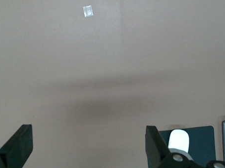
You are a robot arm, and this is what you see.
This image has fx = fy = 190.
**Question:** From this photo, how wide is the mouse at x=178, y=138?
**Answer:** Approximately 6 centimeters.

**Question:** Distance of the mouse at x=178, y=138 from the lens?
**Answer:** About 56 centimeters.

